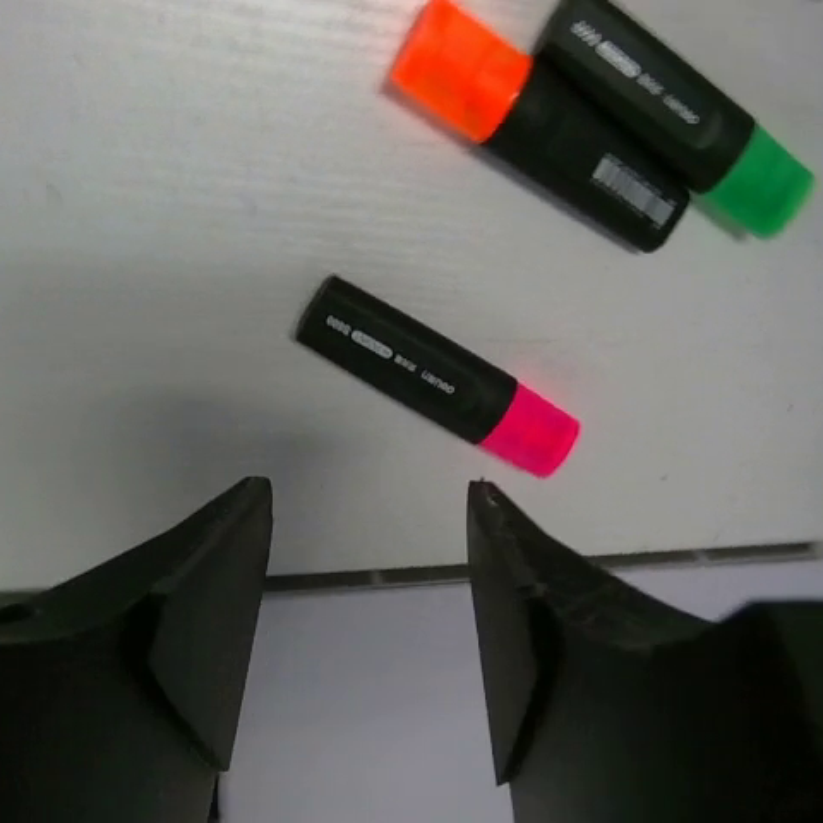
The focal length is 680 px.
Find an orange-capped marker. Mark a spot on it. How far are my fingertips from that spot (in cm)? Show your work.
Where the fingertips would meet: at (365, 493), depth ~ 14.9 cm
Orange-capped marker: at (458, 69), depth ~ 18.2 cm
Forward = object depth - fingertip depth = 18.2 - 14.9 = 3.3 cm
Right of the fingertips ~ 2.4 cm
Down from the fingertips ~ -11.2 cm
Straight-line distance = sqrt(forward**2 + right**2 + down**2) = sqrt(3.3**2 + 2.4**2 + (-11.2)**2) = 11.9 cm
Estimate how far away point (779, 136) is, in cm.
22.7
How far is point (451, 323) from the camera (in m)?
0.23
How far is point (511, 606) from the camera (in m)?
0.09
